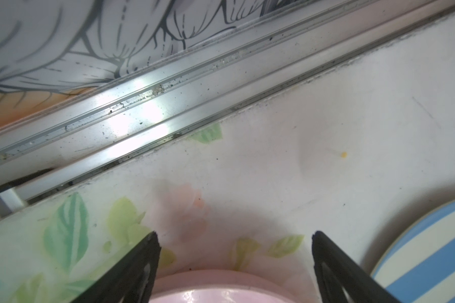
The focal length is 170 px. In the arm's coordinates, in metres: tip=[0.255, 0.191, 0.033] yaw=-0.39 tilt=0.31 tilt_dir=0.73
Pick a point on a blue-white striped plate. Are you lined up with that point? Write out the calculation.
Blue-white striped plate: at (430, 268)
Where the gripper would land: (232, 214)
Gap right in the image ≈ 0.182 m
Gap up in the image ≈ -0.066 m
Image right, in the arm's axes = (cos(yaw), sin(yaw)) = (cos(-0.39), sin(-0.39)) = (0.925, -0.380)
Image up, in the arm's axes = (-sin(yaw), cos(yaw)) = (0.380, 0.925)
Move = gap right × image right + gap up × image up = 0.182 × (0.925, -0.380) + (-0.066) × (0.380, 0.925) = (0.143, -0.130) m
New position = tip + move = (0.255, 0.191) + (0.143, -0.130) = (0.398, 0.061) m
Distance to move = √(0.143² + (-0.130)²) = 0.193 m
Lined up (within 0.02 m)? 0.193 ≥ 0.02, so no
